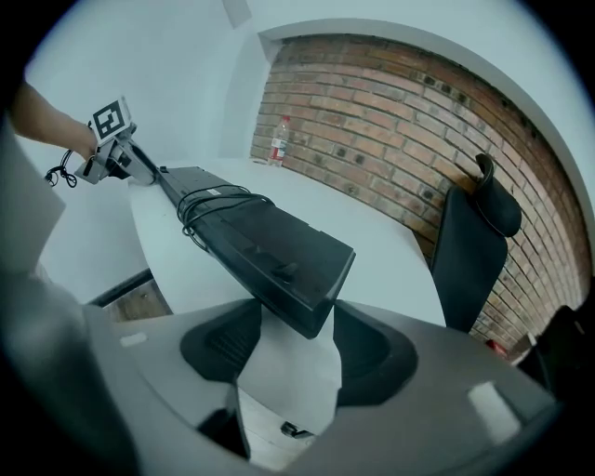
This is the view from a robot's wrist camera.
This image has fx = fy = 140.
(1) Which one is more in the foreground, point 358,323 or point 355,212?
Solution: Point 358,323 is closer.
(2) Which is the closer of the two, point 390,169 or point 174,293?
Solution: Point 174,293 is nearer.
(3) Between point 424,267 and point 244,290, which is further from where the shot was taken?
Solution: The farther one is point 424,267.
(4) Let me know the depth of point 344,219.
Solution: Estimated at 323mm.
